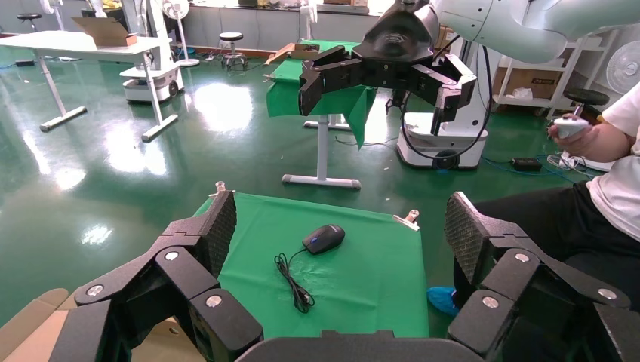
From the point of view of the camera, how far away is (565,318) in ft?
0.32

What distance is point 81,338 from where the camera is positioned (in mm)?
77

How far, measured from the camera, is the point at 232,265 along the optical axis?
2.498ft

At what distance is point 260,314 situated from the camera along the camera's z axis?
0.67 meters

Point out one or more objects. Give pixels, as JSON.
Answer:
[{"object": "black mouse", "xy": [324, 239]}, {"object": "seated person", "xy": [620, 192]}]

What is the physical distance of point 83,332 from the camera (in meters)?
0.08

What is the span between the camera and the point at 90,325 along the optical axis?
0.264 ft

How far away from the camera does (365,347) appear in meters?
0.07
